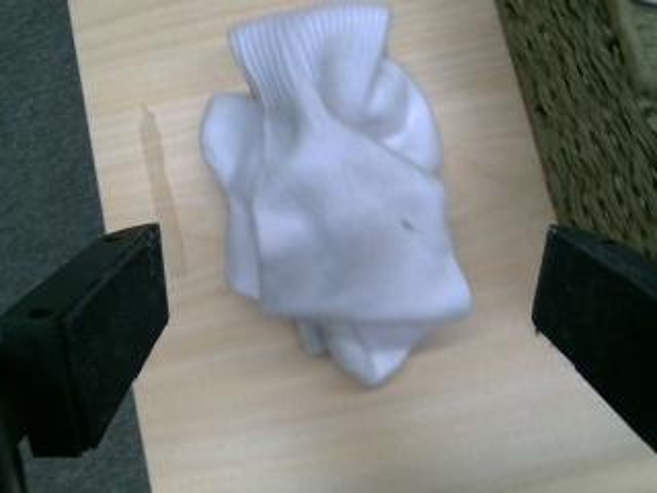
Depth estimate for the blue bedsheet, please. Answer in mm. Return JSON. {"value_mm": null}
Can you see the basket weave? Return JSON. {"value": true}
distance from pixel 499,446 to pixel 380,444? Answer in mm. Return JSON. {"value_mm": 55}
